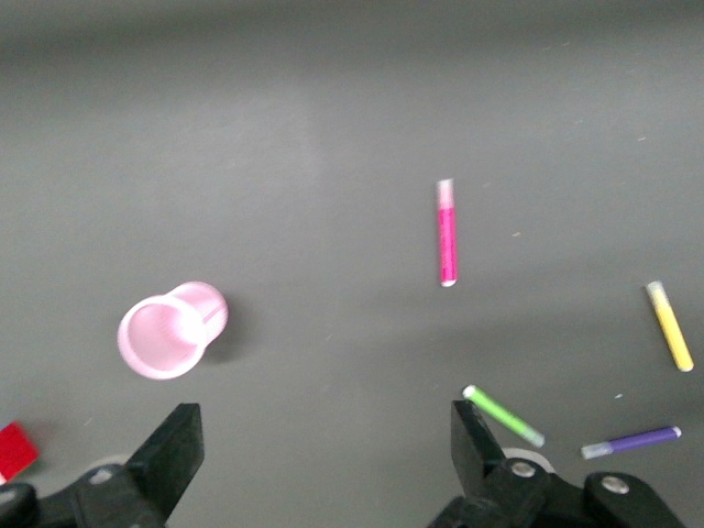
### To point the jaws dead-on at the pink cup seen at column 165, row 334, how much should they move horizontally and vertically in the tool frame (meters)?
The in-plane displacement from the gripper axis to the pink cup seen at column 165, row 334 amounts to 0.230 meters to the left and 0.054 meters down.

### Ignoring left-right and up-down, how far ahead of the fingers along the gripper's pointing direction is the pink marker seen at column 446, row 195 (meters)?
Still 0.379 meters.

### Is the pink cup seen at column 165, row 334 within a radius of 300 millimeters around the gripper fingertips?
No.

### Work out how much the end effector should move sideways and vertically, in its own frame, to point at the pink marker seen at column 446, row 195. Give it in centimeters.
Move 12.2 centimeters to the right and 12.1 centimeters up.

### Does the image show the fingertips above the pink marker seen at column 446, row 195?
No.

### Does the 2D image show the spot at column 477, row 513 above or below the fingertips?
The spot at column 477, row 513 appears below the fingertips in the 2D image.

